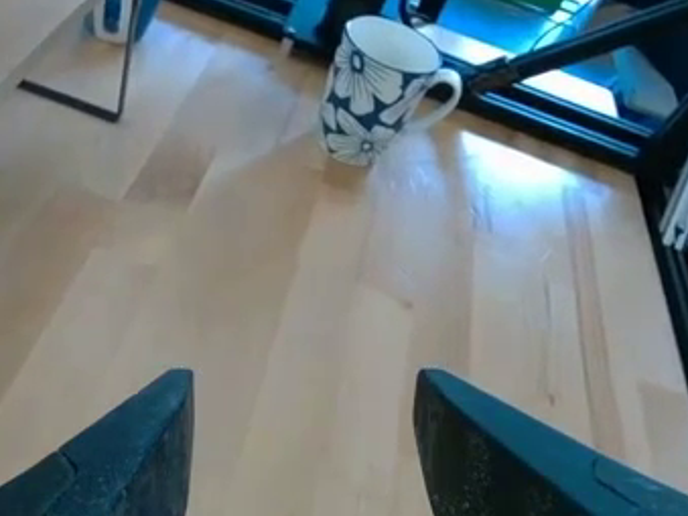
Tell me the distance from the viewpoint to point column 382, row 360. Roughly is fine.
0.48 m
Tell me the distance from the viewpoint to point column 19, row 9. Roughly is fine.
0.35 m
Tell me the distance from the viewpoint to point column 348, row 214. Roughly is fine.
0.57 m
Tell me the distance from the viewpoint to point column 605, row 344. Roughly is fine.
0.58 m
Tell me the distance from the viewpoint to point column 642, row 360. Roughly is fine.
0.58 m
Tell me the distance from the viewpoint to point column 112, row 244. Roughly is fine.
0.45 m
